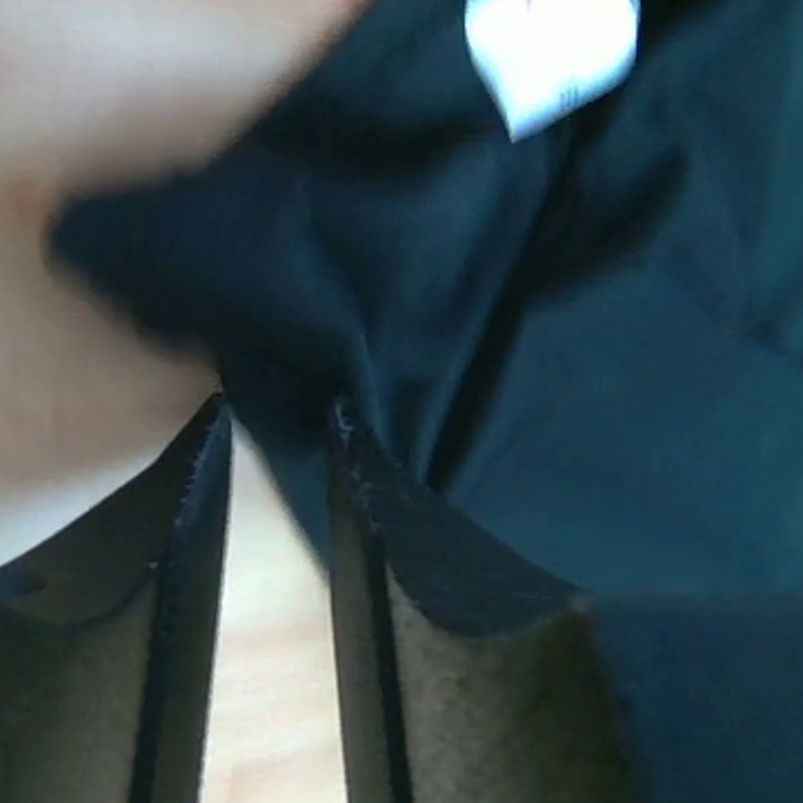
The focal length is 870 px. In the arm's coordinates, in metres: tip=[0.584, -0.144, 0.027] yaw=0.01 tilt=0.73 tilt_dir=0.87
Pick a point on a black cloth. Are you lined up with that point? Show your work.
Black cloth: pixel (659, 330)
Spot straight below the gripper: (267, 417)
Offset right in the picture ≈ 0.104 m
Offset up in the picture ≈ -0.003 m
Picture right, in the arm's axes = (cos(yaw), sin(yaw)) = (cos(0.01), sin(0.01)) = (1.000, 0.010)
Picture up, in the arm's axes = (-sin(yaw), cos(yaw)) = (-0.010, 1.000)
Move = offset right × picture right + offset up × picture up = 0.104 × (1.000, 0.010) + (-0.003) × (-0.010, 1.000) = (0.104, -0.002) m
Target = tip + move = (0.584, -0.144) + (0.104, -0.002) = (0.688, -0.146) m
Length of the move = √(0.104² + (-0.002)²) = 0.104 m
Lined up (within 0.02 m)? 0.104 ≥ 0.02, so no
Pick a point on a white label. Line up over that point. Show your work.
White label: pixel (550, 18)
Spot straight below the gripper: (267, 417)
Offset right in the picture ≈ 0.055 m
Offset up in the picture ≈ 0.066 m
Picture right, in the arm's axes = (cos(yaw), sin(yaw)) = (cos(0.01), sin(0.01)) = (1.000, 0.010)
Picture up, in the arm's axes = (-sin(yaw), cos(yaw)) = (-0.010, 1.000)
Move = offset right × picture right + offset up × picture up = 0.055 × (1.000, 0.010) + 0.066 × (-0.010, 1.000) = (0.054, 0.067) m
Target = tip + move = (0.584, -0.144) + (0.054, 0.067) = (0.638, -0.077) m
Length of the move = √(0.054² + 0.067²) = 0.086 m
Lined up before moving (within 0.02 m)? 0.086 ≥ 0.02, so no
